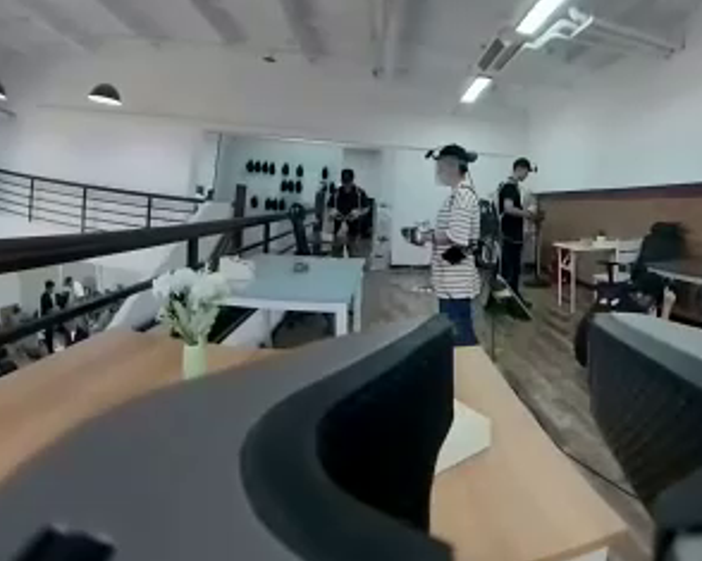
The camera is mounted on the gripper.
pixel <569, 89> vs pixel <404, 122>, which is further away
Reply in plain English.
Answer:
Between pixel <569, 89> and pixel <404, 122>, the one lying at greater depth is pixel <404, 122>.
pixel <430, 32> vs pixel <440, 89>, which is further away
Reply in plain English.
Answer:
Between pixel <430, 32> and pixel <440, 89>, the one lying at greater depth is pixel <440, 89>.
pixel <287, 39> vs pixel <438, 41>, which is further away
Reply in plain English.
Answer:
Between pixel <287, 39> and pixel <438, 41>, the one lying at greater depth is pixel <287, 39>.
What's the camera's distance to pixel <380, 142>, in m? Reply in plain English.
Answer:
The depth of pixel <380, 142> is 5.9 meters.
